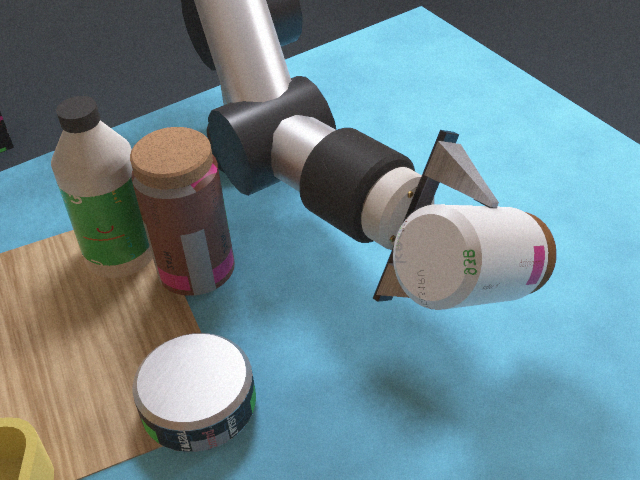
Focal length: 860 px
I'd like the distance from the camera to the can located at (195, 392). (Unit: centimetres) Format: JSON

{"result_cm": 59.5}

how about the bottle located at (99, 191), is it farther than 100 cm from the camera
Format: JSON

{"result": false}

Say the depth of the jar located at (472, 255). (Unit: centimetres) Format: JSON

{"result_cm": 51.1}

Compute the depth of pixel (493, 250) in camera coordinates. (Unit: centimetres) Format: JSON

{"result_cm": 52.2}

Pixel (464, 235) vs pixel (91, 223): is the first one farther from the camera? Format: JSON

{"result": false}

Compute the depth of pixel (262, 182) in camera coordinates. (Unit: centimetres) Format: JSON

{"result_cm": 67.0}

